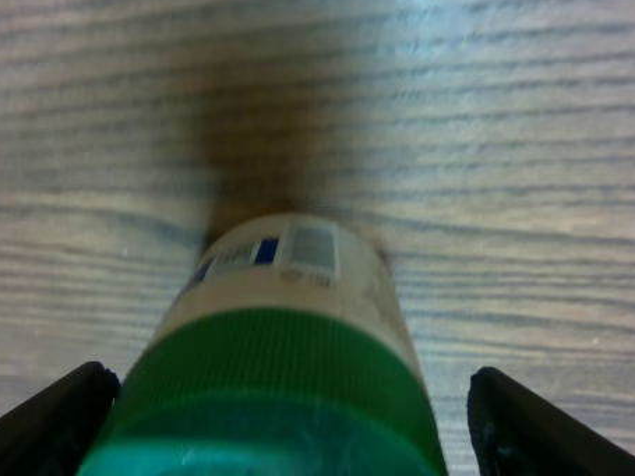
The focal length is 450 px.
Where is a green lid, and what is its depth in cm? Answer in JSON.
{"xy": [267, 394], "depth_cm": 6.5}
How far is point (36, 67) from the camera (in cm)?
13.1
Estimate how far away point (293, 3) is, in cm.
12.3
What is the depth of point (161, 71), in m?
0.130
